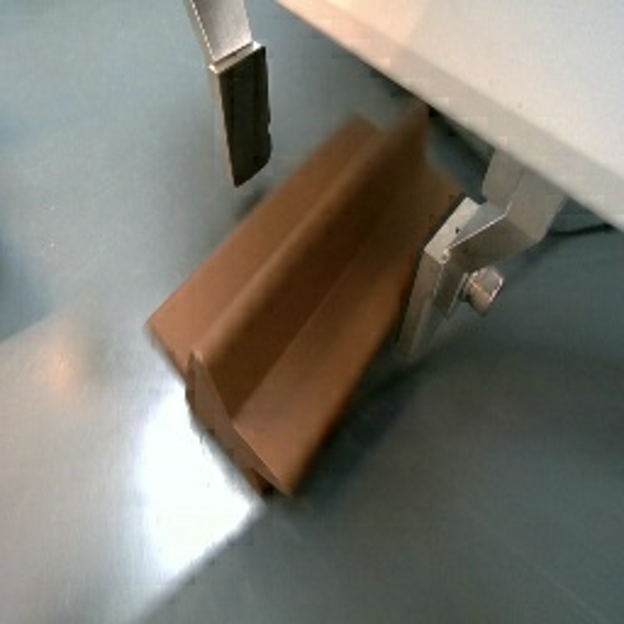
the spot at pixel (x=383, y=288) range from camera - 12.4cm
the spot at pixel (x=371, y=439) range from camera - 11.3cm
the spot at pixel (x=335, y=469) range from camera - 10.9cm
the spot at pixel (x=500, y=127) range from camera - 6.3cm
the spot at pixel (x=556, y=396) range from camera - 10.0cm
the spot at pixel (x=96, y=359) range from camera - 13.8cm
